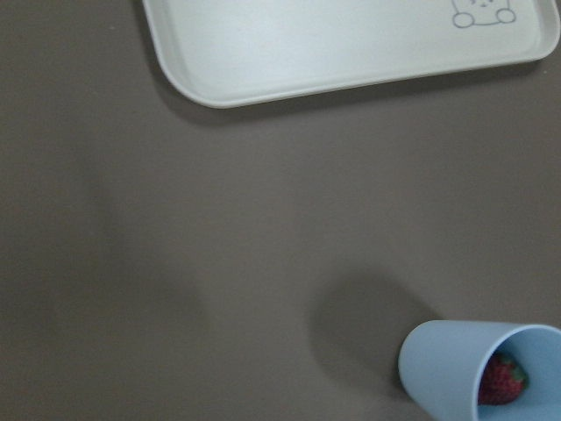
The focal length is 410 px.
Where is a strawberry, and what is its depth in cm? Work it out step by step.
Position in the image: (503, 383)
Edge pixels: (498, 404), (511, 356)
Span in the image = √((511 - 498)² + (404 - 356)²) = 50 px
Real span ≈ 2.9 cm
Distance = focal length × real span / span in the image = 410 × 2.9 / 50 = 23.8 cm
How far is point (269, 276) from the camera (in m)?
0.250
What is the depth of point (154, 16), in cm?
24.4
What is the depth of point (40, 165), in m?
0.224
